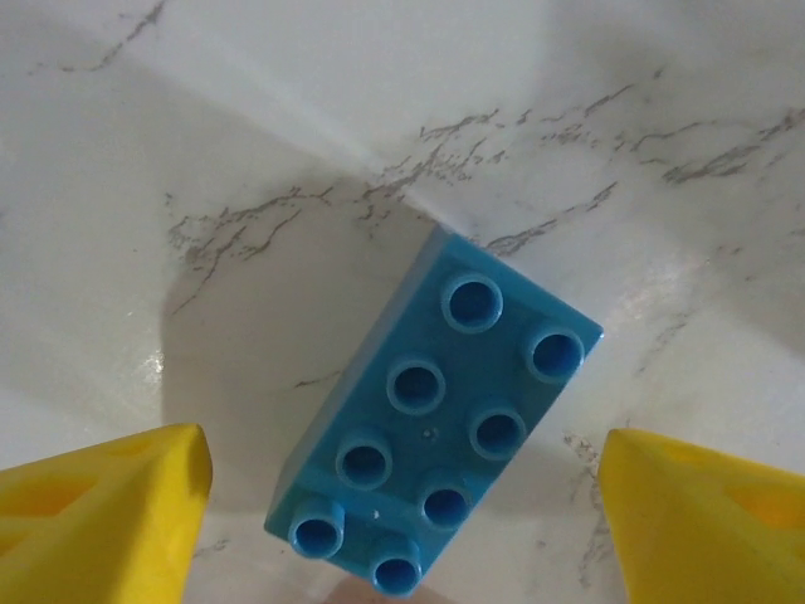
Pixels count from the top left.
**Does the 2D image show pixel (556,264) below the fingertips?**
no

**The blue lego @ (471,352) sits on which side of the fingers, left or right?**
right

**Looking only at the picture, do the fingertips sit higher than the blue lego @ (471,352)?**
no

